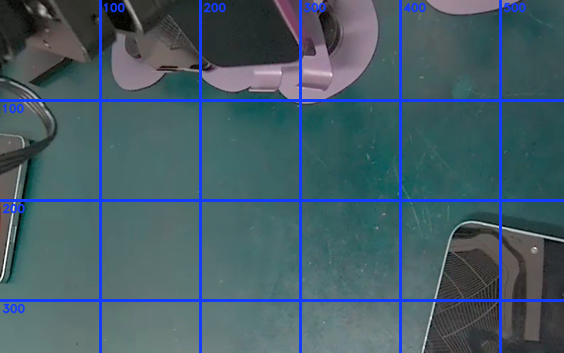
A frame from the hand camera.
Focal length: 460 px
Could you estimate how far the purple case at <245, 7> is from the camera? About 23.5 cm.
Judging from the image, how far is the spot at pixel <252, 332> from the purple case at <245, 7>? About 20.0 cm.
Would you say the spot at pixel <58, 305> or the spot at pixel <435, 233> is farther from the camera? The spot at pixel <58, 305>.
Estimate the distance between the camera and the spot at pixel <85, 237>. About 43.5 cm.
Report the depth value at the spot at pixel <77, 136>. About 46.8 cm.
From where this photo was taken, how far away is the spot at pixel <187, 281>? About 36.3 cm.
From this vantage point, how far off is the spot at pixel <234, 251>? About 34.7 cm.
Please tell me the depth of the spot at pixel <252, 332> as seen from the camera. About 32.4 cm.
